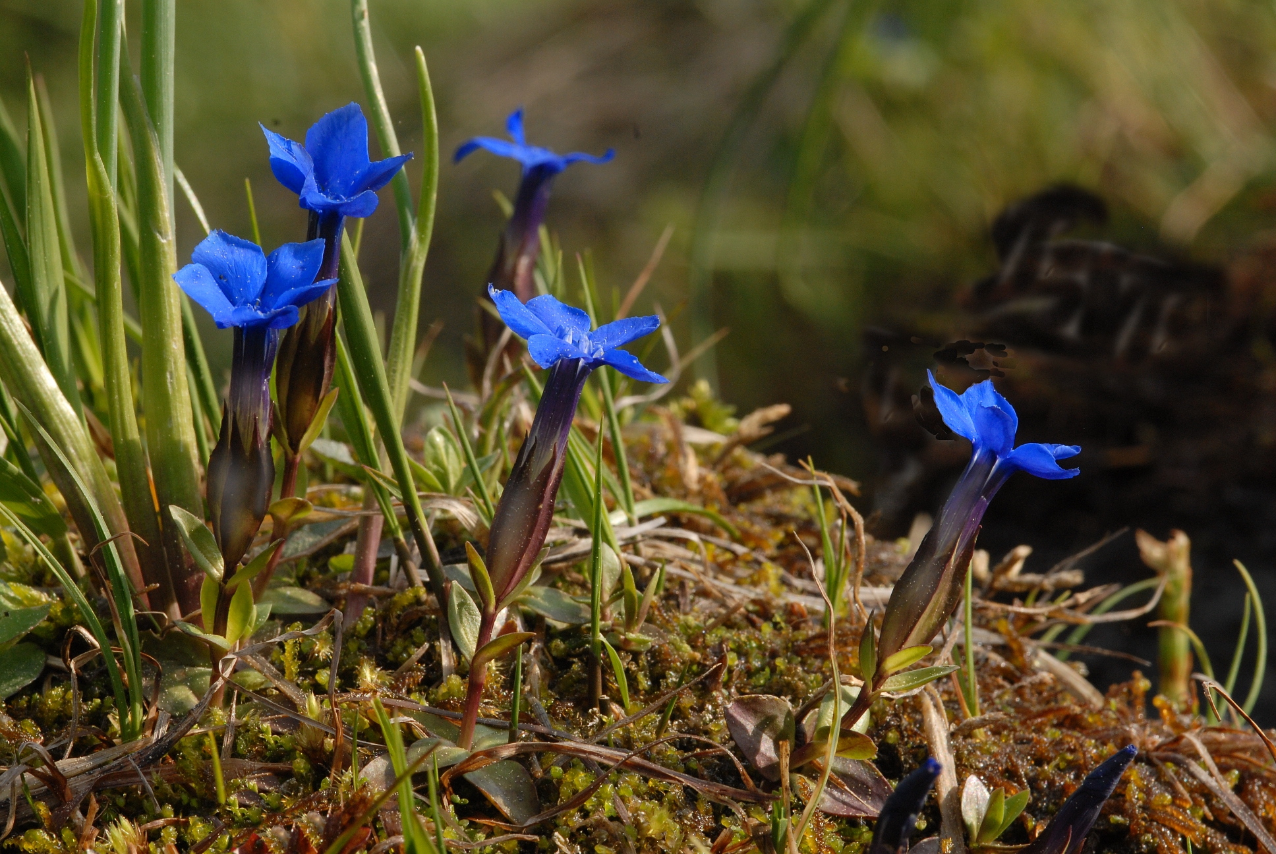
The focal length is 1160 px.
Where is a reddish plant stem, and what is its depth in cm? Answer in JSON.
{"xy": [476, 683], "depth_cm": 9.6}
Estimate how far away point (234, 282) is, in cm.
9.1
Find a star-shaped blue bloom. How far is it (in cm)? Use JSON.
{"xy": [575, 335], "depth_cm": 9.1}
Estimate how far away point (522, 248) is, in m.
0.137
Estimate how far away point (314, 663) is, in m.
0.111
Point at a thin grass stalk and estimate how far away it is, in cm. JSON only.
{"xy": [162, 347], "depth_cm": 10.3}
